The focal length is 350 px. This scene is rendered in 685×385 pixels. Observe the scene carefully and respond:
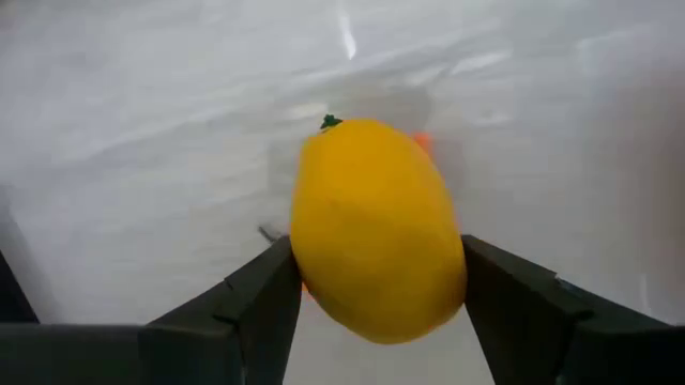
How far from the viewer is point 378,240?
0.262 feet

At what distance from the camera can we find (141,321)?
195mm

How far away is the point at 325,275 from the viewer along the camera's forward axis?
0.08 metres

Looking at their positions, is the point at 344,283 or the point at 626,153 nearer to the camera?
the point at 344,283

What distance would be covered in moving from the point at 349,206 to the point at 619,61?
0.546 ft

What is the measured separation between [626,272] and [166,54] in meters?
0.26

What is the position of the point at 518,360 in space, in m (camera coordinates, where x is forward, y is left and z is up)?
(0.072, -0.036, -0.035)

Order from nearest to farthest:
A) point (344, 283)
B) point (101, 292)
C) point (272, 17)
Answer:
1. point (344, 283)
2. point (272, 17)
3. point (101, 292)

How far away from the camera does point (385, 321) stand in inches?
3.28

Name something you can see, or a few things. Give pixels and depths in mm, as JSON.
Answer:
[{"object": "yellow lemon", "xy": [374, 231], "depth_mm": 80}]

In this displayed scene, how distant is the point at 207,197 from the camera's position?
0.586 ft

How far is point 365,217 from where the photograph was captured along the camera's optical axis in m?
0.08

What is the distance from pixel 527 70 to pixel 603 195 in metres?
0.08

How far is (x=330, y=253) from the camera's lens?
0.270 feet

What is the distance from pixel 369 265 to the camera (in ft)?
0.26

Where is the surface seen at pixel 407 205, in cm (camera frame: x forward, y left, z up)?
(8.3, -1.5, -0.2)

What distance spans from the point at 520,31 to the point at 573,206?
9.2 cm

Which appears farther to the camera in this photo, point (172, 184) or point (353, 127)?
point (172, 184)
